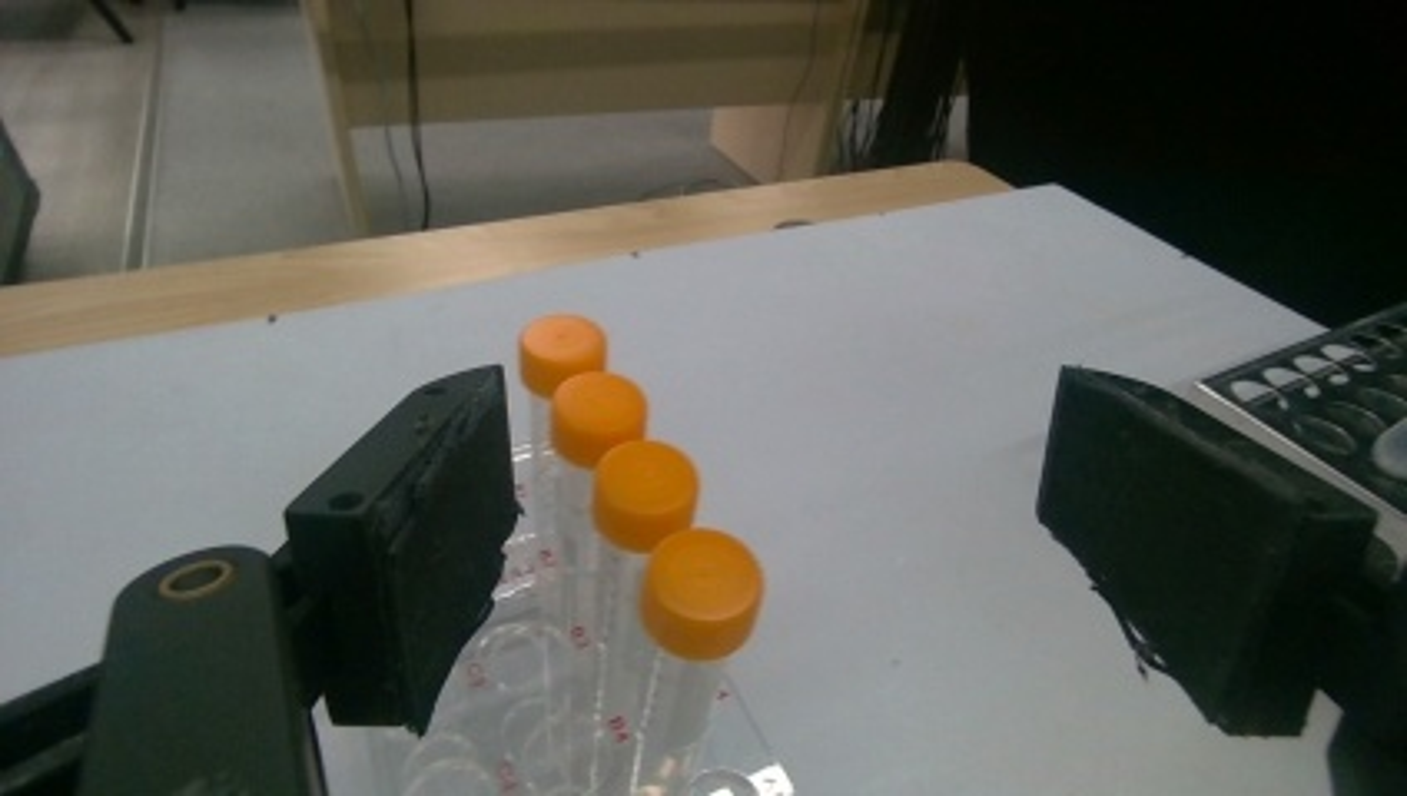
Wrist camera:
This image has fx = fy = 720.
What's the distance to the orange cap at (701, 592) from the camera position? 121mm
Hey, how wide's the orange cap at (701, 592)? 20mm
